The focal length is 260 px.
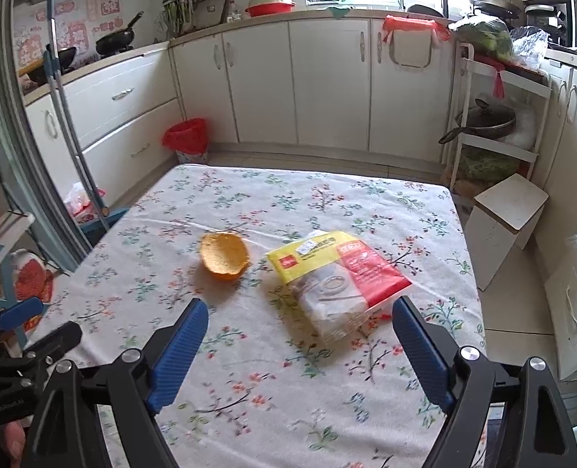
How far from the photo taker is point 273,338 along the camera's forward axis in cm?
21.3

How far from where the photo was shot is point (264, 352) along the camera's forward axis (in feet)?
0.670

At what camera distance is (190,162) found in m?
1.363

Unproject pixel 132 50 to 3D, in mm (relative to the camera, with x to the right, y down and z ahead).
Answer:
(-802, -917, 911)

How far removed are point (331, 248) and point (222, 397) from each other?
0.565ft

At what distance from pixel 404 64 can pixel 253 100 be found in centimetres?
76.8

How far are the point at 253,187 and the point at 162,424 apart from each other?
13.05 inches

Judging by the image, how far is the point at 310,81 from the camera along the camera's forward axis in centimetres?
106.8

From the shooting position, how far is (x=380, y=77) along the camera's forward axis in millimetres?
938

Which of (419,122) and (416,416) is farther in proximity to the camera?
(419,122)

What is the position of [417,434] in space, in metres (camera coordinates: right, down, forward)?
(0.090, 0.144, 0.130)

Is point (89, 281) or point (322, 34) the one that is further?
point (322, 34)

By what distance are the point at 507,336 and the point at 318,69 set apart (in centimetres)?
125.4

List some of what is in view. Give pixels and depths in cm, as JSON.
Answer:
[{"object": "table", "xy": [257, 416], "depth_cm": 16.1}]

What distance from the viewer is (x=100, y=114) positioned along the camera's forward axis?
907 millimetres

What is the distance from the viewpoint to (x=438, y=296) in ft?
0.709

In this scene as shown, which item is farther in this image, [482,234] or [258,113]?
[258,113]

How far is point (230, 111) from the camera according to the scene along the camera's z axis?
1313 mm
